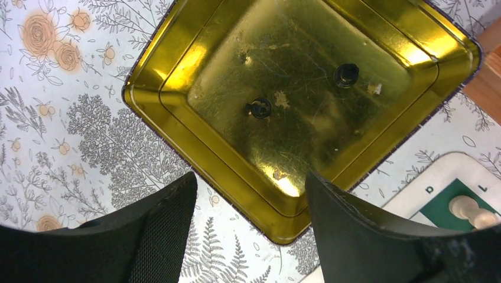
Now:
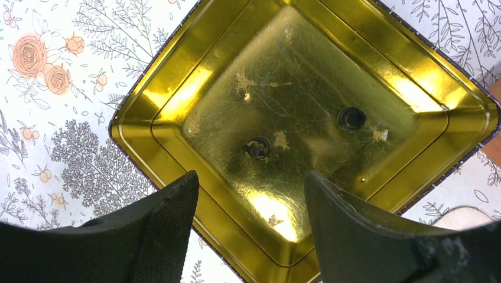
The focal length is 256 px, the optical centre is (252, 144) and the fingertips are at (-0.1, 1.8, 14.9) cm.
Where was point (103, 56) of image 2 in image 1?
[109, 30]
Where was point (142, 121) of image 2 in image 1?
[151, 89]
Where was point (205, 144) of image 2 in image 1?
[210, 108]
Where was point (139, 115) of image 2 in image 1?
[148, 83]
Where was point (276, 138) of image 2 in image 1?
[276, 98]
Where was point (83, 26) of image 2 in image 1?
[87, 1]
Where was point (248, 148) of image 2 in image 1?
[251, 106]
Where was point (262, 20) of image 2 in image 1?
out of view
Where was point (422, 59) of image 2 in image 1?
[413, 12]
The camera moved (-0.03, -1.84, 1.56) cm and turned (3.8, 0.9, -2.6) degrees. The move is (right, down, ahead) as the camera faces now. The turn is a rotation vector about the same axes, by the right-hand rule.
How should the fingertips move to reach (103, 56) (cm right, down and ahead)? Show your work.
In image 1: (109, 30)
Lens distortion: small
With the camera's turn undone = (109, 30) rotated by (-3.8, -0.9, 2.6) degrees = (113, 43)
Parallax in y = 43 - 56 = -13 px
Pixels from centre = 43 - 144 = -101 px
Depth = (focal length × move down - pixels from centre × move ahead) / parallax = (256 × (-1.84) - (-101) × 1.56) / (-13) = (-471.04 - (-157.56)) / (-13) = -313.48 / (-13) = 24.1 cm
Right of the camera ≈ -14.2 cm
Down from the camera ≈ -8.4 cm
Offset = (right, down, depth) - fingertips = (-14.2, -8.4, 24.1) - (-0.1, 1.8, 14.9) = (-14.1, -10.2, 9.2) cm
Between the fingers? no
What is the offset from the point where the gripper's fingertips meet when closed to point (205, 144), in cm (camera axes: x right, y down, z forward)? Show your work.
In image 1: (210, 108)
Lens distortion: small
With the camera's turn undone = (210, 108) rotated by (-3.8, -0.9, 2.6) degrees = (207, 123)
Parallax in y = 123 - 144 = -21 px
Pixels from centre = 123 - 144 = -21 px
Depth = (focal length × move down - pixels from centre × move ahead) / parallax = (256 × (-1.84) - (-21) × 1.56) / (-21) = (-471.04 - (-32.76)) / (-21) = -438.28 / (-21) = 20.9 cm
Right of the camera = (x - centre x) × depth / focal length = (205 - 252) × 20.9 / 256 = -3.8 cm
Down from the camera = (y - centre y) × depth / focal length = (144 - 144) × 20.9 / 256 = 0.0 cm
Offset = (right, down, depth) - fingertips = (-3.8, 0.0, 20.9) - (-0.1, 1.8, 14.9) = (-3.7, -1.8, 6.0) cm
Between the fingers? no
